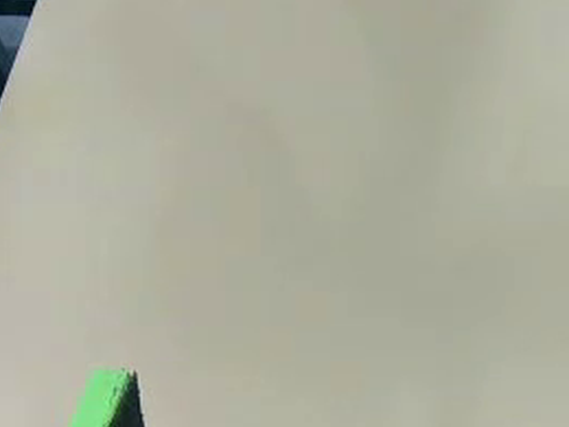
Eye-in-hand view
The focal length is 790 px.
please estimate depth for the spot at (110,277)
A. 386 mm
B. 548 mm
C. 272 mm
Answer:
A.
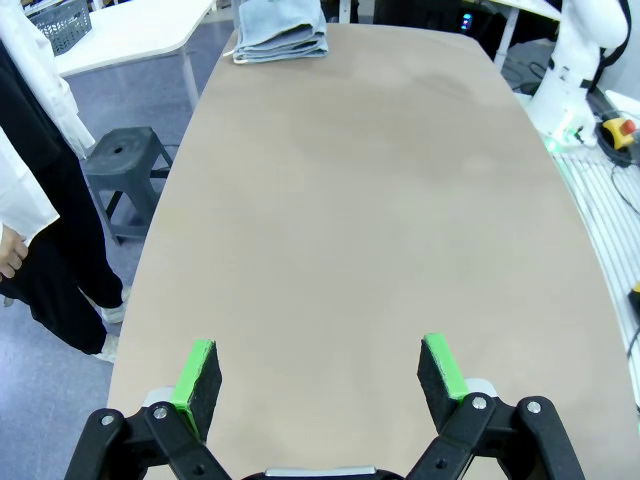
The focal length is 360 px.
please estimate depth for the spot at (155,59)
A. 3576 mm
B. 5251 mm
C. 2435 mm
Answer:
C.
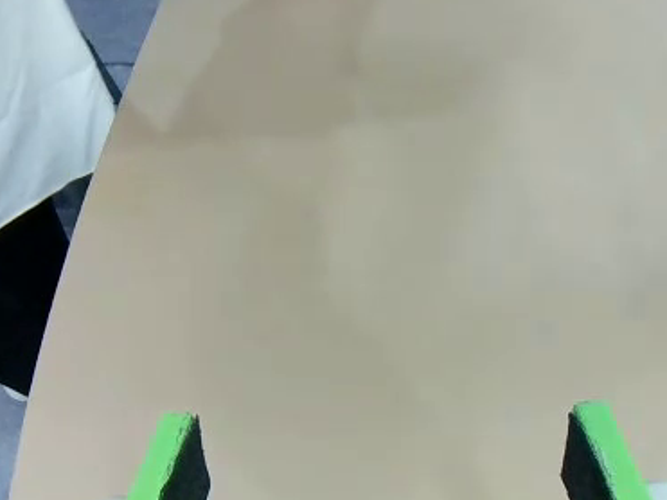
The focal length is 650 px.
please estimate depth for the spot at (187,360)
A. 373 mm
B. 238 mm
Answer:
A.
